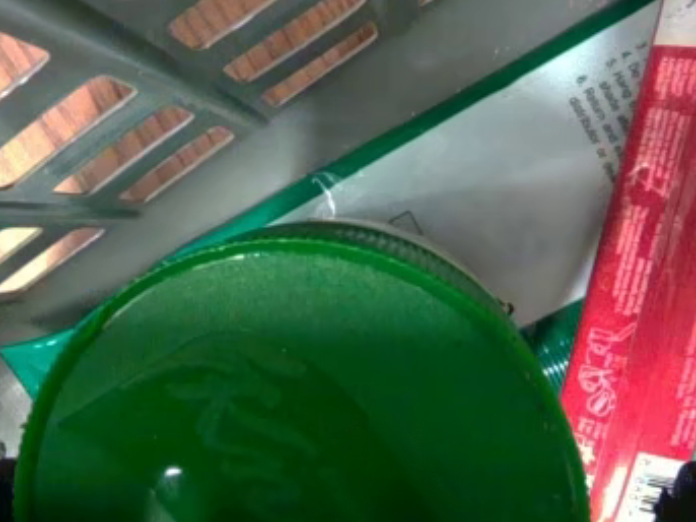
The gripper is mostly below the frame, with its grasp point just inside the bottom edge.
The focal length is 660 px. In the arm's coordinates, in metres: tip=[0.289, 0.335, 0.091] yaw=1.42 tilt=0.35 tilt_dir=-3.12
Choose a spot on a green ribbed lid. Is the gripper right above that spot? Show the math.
Green ribbed lid: pixel (301, 468)
Going straight down, the gripper lands at: (337, 499)
Error right in the image: about -0.002 m
Error up in the image: about 0.014 m
Image right, in the arm's axes = (cos(yaw), sin(yaw)) = (cos(1.42), sin(1.42)) = (0.150, 0.989)
Image up, in the arm's axes = (-sin(yaw), cos(yaw)) = (-0.989, 0.150)
Move = error right * image right + error up * image up = -0.002 * (0.150, 0.989) + 0.014 * (-0.989, 0.150) = (-0.014, 0.000) m
New position = tip + move = (0.289, 0.335) + (-0.014, 0.000) = (0.275, 0.335) m
Length of the move = sqrt((-0.014)^2 + 0.000^2) = 0.014 m
Lined up (within 0.02 m)? 0.014 < 0.02, so yes
